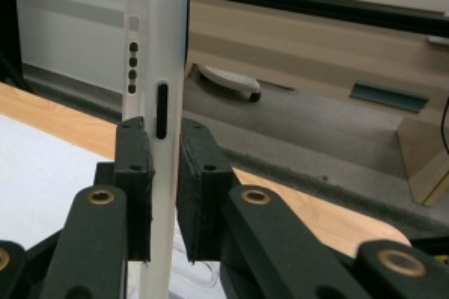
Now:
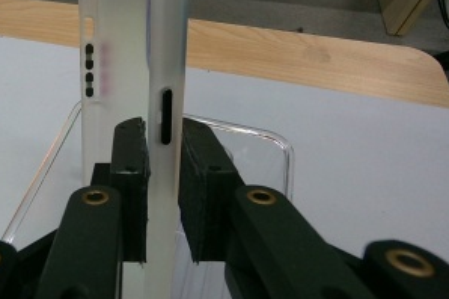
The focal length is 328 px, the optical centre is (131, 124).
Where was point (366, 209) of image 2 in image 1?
out of view
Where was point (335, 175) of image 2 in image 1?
out of view
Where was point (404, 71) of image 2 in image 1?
hidden
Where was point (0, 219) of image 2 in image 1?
hidden
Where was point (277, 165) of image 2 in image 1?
hidden
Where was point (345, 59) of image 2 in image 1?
[331, 221]
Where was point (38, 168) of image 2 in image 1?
hidden
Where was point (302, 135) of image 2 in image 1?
hidden
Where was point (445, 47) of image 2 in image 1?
out of view
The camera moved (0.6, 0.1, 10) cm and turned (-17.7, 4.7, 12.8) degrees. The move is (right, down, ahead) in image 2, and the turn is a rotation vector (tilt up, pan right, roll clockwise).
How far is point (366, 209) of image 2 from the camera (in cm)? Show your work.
In image 1: out of view, so can't triangulate
Estimated depth: about 19.0 cm
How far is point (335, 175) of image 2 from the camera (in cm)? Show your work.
In image 1: out of view, so can't triangulate
Estimated depth: about 20.5 cm
